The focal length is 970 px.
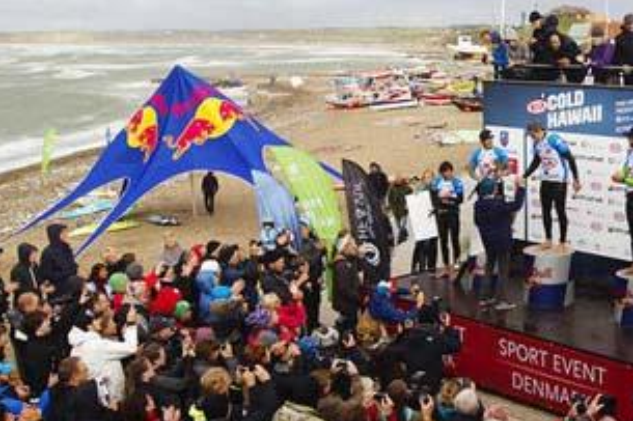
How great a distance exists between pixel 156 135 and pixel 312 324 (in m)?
6.98

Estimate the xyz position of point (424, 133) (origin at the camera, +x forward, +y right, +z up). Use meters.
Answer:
(39.68, 4.43, 3.15)

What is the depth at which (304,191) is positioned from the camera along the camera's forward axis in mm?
13410

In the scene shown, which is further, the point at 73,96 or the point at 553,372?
the point at 73,96

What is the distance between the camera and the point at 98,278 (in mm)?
11400

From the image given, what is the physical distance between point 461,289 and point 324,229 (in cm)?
205

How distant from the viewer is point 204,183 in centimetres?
2503

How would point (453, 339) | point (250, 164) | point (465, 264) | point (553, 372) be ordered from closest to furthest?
point (453, 339) → point (553, 372) → point (465, 264) → point (250, 164)

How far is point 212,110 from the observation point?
18705 millimetres

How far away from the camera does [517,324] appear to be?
11452mm

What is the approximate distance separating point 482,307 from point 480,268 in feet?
4.85

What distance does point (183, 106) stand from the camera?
61.7 ft

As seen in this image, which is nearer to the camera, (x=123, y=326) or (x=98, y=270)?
(x=123, y=326)

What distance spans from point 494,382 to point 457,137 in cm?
2552

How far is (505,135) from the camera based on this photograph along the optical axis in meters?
14.4

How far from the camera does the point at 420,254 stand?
15683mm

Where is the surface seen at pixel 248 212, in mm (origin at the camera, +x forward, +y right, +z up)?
(24995, -1681, -64)

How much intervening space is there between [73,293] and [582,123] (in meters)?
6.97

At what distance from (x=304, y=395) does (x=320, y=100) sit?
56.6 metres

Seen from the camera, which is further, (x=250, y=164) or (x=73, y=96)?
(x=73, y=96)

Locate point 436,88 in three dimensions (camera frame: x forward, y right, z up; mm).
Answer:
(61072, 7601, 7728)

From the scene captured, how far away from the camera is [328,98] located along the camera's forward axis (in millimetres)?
61210

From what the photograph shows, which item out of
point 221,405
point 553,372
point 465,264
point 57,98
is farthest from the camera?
point 57,98
